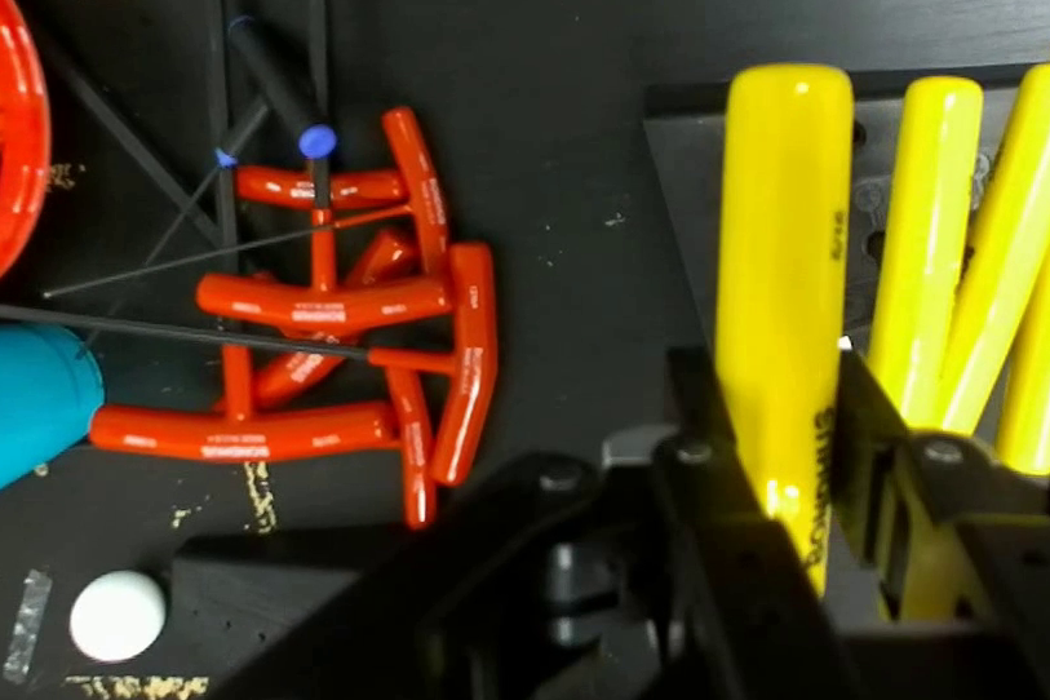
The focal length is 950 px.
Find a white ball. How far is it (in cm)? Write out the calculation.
Position in the image: (119, 612)
Opposite edges: (87, 586), (147, 646)
Size in the image = √((147 - 87)² + (646 - 586)²) = 85 px
Real size ≈ 4.0 cm
Depth = focal length · real size / size in the image = 950 · 4.0 / 85 = 44.7 cm
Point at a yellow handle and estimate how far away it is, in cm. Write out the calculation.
Position in the image: (791, 115)
Opposite edges: (717, 324), (840, 330)
Size in the image = √((840 - 717)² + (330 - 324)²) = 123 px
Real size ≈ 1.9 cm
Depth = focal length · real size / size in the image = 950 · 1.9 / 123 = 14.7 cm
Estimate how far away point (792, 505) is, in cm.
15.2
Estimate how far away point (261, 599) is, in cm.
42.2
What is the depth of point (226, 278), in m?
0.379
